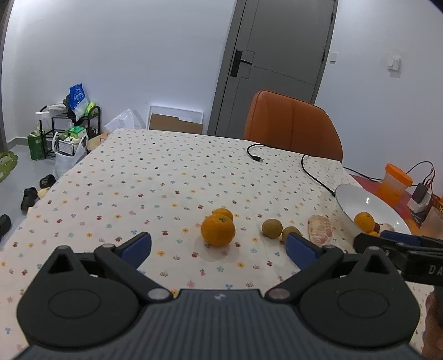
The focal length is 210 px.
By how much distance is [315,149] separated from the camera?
73.7cm

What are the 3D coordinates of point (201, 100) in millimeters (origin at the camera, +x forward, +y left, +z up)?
(1556, 146, 678)

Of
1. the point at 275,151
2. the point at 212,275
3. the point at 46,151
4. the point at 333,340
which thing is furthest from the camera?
the point at 46,151

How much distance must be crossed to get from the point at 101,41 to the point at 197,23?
0.803 m

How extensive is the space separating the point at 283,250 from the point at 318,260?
175mm

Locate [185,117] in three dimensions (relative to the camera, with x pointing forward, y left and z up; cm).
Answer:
(158.1, 27.9, 54.1)

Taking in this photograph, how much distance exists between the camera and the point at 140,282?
0.064 m

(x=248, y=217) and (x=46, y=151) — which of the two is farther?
(x=46, y=151)

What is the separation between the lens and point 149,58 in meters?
1.325

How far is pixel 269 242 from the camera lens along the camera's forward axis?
0.250 meters

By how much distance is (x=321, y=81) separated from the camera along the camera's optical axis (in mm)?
1471

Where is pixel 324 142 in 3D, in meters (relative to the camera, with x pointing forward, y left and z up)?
(0.725, -0.413, 0.168)

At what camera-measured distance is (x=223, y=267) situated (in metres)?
0.205

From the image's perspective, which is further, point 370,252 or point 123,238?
point 123,238

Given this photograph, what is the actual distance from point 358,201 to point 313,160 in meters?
0.211

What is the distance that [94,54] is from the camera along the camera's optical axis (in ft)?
4.021

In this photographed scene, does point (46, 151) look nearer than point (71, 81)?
No

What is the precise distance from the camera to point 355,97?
3.538 ft

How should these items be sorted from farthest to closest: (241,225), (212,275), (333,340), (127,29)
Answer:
(127,29) > (241,225) > (212,275) > (333,340)

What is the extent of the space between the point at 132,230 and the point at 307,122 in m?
0.719

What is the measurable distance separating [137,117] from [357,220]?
1694 millimetres

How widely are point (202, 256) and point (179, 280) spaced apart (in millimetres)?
41

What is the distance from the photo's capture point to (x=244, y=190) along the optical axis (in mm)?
343
